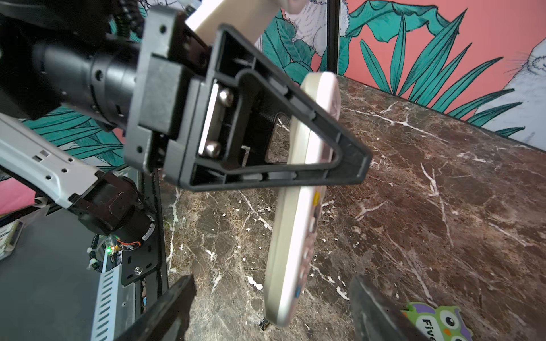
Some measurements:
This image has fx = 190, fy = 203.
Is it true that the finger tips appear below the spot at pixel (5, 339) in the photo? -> No.
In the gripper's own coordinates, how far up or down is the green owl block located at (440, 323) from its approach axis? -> The up/down offset of the green owl block located at (440, 323) from the tool axis, in the gripper's own frame, is 0.158 metres down.
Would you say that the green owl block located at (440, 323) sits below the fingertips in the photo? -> Yes.
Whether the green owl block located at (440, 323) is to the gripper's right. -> yes
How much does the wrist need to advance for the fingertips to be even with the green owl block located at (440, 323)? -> The forward offset of the green owl block located at (440, 323) from the gripper's fingertips along the approach axis is 0.064 metres.
